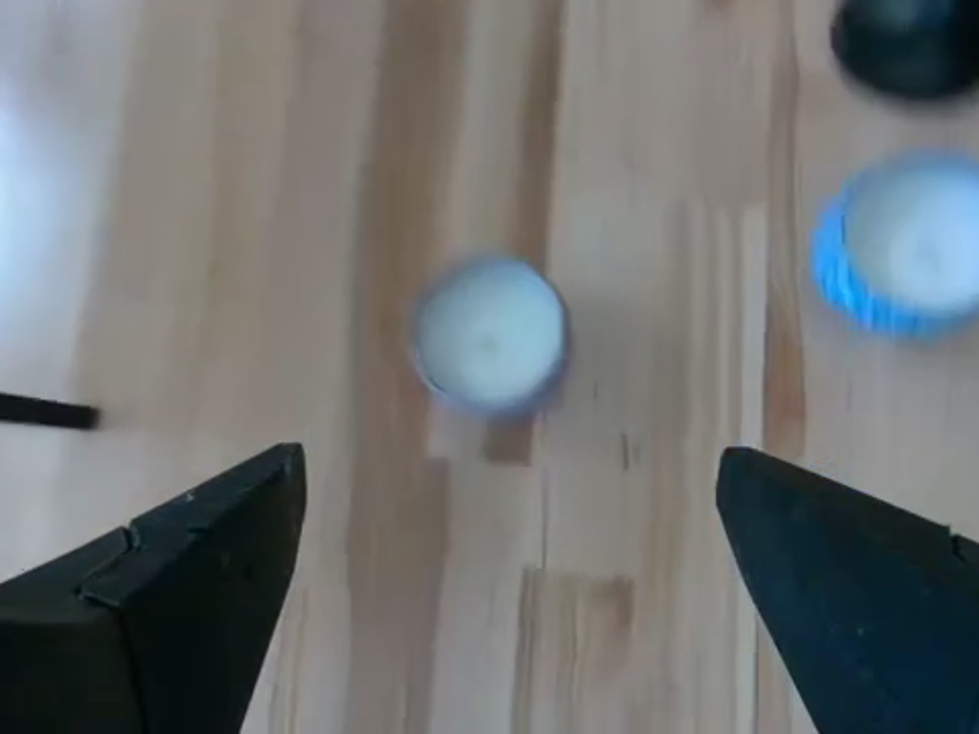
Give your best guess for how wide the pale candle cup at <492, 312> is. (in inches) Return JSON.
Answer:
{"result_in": 2.3}
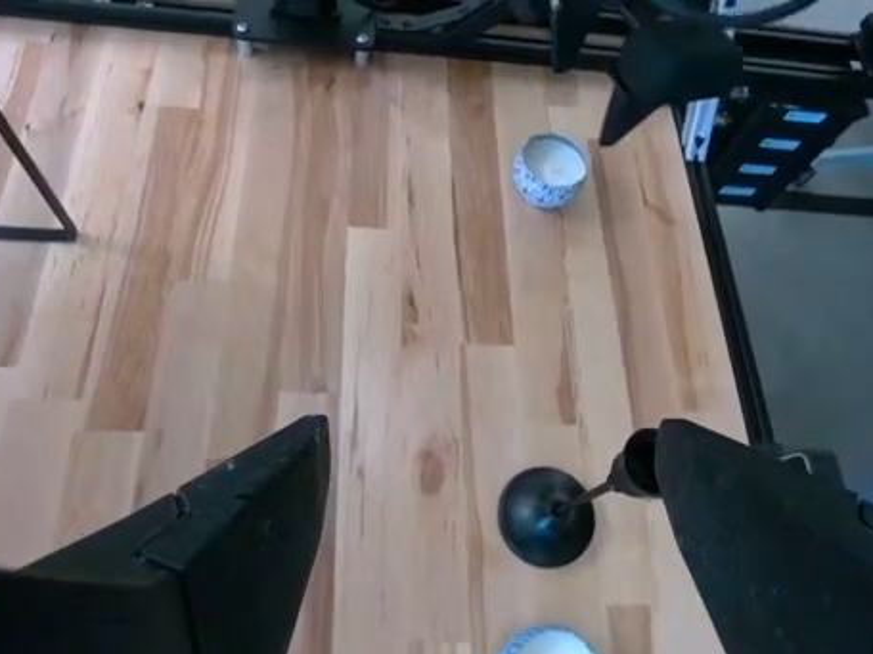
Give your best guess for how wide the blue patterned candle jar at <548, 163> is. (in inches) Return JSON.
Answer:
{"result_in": 2.5}
